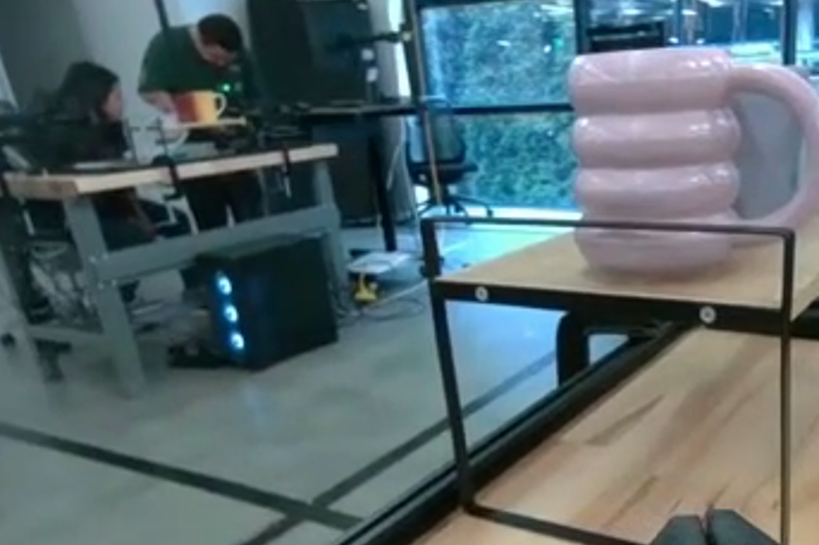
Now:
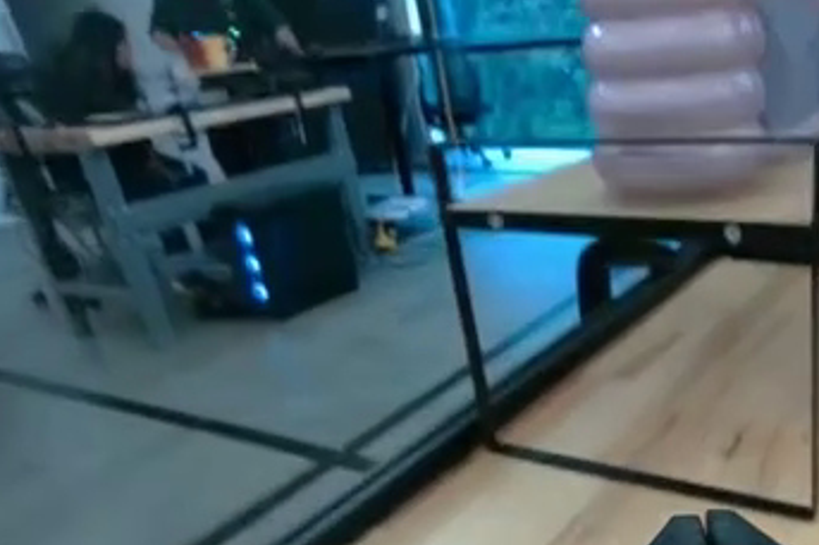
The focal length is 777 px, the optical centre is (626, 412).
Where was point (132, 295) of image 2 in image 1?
[105, 341]
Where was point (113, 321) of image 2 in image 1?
[84, 366]
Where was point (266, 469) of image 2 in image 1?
[234, 521]
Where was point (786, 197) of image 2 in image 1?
[759, 279]
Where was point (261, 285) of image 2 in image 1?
[238, 335]
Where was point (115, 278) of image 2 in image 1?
[90, 323]
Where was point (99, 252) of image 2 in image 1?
[74, 297]
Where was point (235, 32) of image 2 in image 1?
[225, 87]
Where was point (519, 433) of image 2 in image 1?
[496, 497]
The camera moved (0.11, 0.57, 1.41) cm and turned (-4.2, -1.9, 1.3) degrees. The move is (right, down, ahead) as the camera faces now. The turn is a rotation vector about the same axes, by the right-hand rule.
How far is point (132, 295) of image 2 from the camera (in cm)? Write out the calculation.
Match in image 1: (105, 341)
Lens distortion: small
With the camera's turn undone = (105, 341) rotated by (4.2, 1.9, -1.3) degrees = (135, 297)
Disparity in x = 135 - 132 = 3 px, too small to triangulate
Depth by eye ≈ 302.1 cm
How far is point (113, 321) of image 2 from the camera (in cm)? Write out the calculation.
Match in image 1: (84, 366)
Lens distortion: small
With the camera's turn undone = (84, 366) rotated by (4.2, 1.9, -1.3) degrees = (117, 322)
Disparity in x = 117 - 113 = 4 px, too small to triangulate
Depth by eye ≈ 349.8 cm
